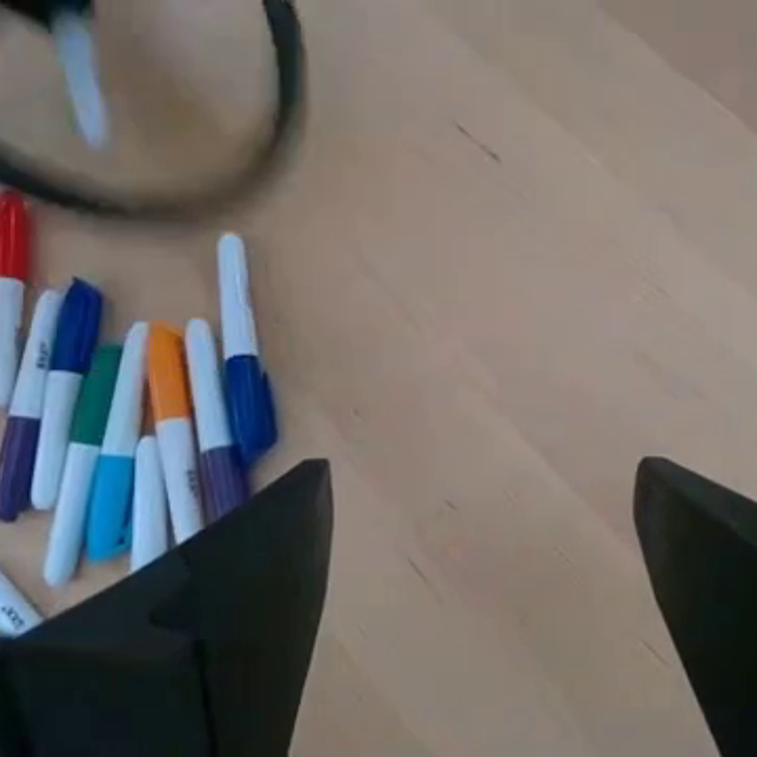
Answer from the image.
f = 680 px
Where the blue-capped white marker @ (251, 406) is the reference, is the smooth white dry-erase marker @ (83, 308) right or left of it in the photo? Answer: Left.
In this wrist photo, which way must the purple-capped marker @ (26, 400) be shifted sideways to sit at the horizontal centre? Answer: Right.
